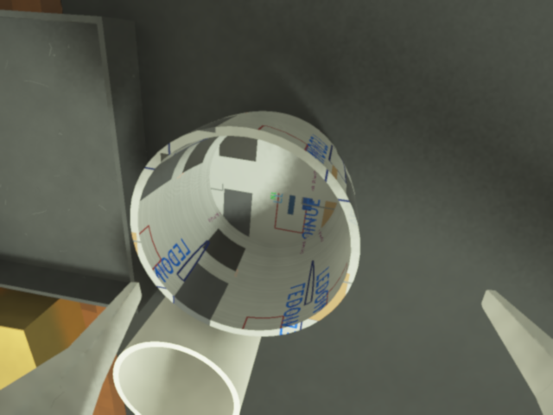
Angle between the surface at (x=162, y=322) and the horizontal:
89 degrees
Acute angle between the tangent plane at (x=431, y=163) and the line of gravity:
90 degrees
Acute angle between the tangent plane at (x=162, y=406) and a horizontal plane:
89 degrees
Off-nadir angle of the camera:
26 degrees
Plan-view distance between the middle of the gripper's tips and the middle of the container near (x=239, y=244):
4cm
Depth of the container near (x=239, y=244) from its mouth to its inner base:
8cm
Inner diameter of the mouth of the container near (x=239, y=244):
10cm
